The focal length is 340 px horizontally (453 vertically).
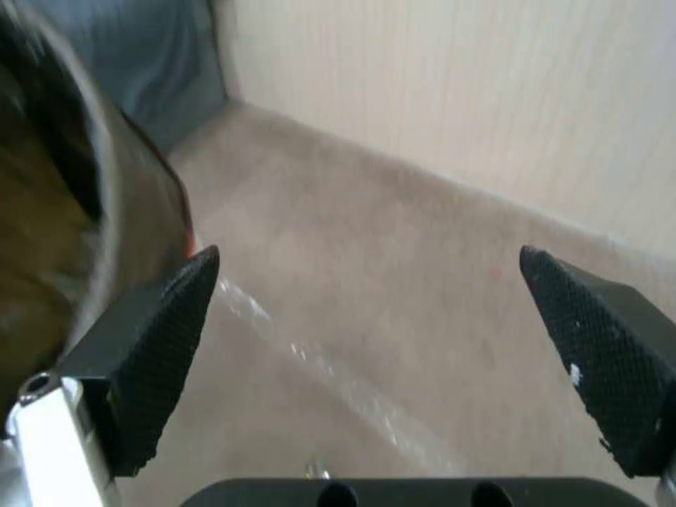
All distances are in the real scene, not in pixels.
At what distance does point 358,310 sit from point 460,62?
41.2 cm

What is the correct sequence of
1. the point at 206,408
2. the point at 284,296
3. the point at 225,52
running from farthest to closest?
1. the point at 225,52
2. the point at 284,296
3. the point at 206,408

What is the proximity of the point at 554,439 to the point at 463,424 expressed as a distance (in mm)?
127

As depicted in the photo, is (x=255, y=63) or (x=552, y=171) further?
(x=255, y=63)

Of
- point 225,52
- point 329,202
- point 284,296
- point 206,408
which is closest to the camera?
point 206,408

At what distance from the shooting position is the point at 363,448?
49.6 cm

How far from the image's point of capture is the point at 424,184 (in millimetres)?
822

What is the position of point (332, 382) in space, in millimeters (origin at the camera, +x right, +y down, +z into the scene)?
(-12, 157, 554)

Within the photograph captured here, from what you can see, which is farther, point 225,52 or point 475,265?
point 225,52

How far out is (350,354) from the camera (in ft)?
1.91

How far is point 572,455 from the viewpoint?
0.48 meters

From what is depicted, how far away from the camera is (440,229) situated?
74.0 cm

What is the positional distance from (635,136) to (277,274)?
65.9cm

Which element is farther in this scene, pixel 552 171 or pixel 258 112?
pixel 258 112

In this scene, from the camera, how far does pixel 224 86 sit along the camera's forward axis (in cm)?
106.7

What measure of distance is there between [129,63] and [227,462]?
2.279 feet

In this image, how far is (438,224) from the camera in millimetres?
746

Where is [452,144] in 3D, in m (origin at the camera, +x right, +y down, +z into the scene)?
(0.254, -0.183, 0.776)

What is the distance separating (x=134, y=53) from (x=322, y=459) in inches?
30.39

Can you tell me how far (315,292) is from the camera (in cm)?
65.8

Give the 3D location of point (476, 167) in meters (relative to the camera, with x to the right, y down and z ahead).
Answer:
(0.307, -0.142, 0.775)

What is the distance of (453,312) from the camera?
62.0 centimetres

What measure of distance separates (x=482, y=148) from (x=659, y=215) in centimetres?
32.4
